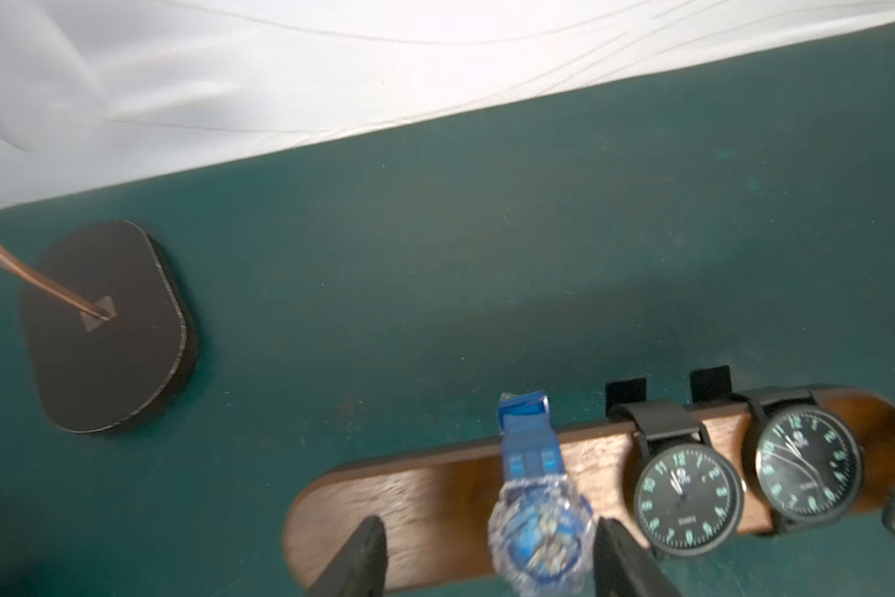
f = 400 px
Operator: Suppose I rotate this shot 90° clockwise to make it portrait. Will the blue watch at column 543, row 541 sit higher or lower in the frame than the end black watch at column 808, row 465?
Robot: higher
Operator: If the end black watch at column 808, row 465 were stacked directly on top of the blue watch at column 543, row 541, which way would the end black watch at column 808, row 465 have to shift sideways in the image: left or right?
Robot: left
